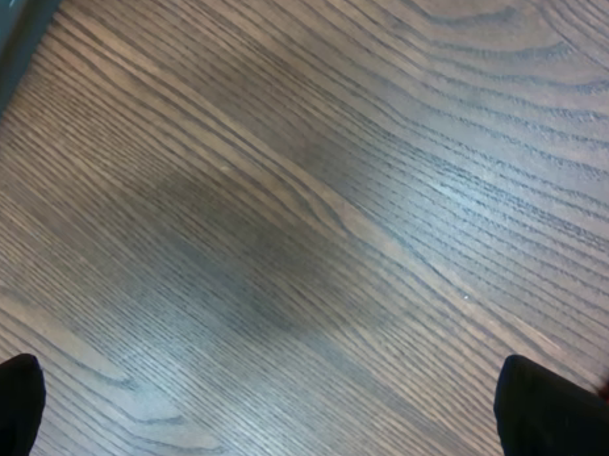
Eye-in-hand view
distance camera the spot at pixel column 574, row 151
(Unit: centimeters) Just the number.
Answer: 22.5
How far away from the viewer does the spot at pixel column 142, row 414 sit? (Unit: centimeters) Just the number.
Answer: 25.3
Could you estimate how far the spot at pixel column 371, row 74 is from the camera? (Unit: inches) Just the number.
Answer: 8.8
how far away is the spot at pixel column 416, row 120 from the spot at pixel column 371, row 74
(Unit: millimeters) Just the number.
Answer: 33
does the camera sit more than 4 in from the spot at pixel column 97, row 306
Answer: yes
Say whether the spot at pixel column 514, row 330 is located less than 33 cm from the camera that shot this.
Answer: yes
